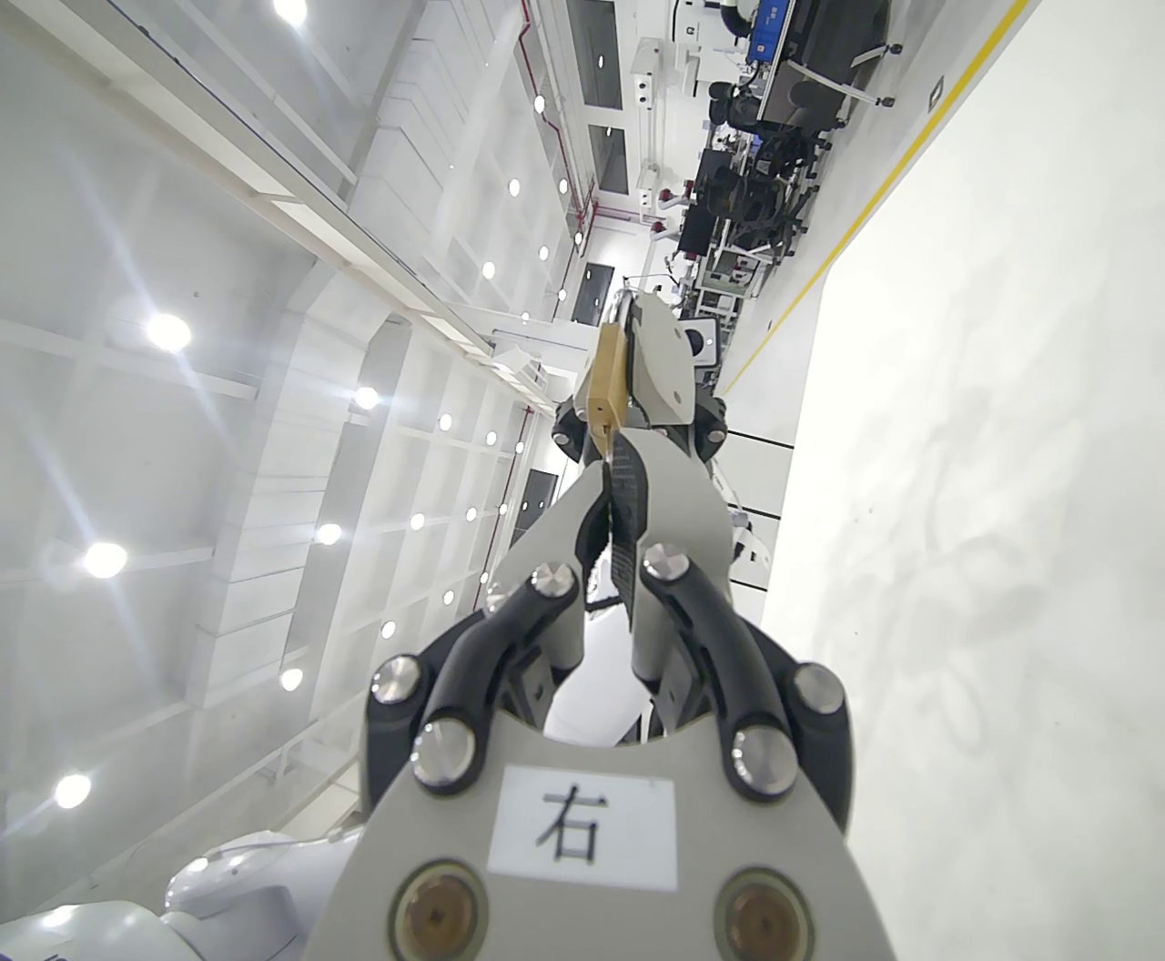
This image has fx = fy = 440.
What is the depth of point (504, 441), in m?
6.398
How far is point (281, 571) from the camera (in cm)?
343.4
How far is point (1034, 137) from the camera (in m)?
0.243
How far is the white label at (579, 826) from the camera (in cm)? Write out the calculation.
Real span: about 2.2 cm
Endpoints: (496, 819), (676, 836)
Span in pixels = sqrt((676 - 496)^2 + (836 - 819)^2) = 181 px
Depth = focal length * real span / span in pixels = 440 * 2.2 / 181 = 5.3 cm
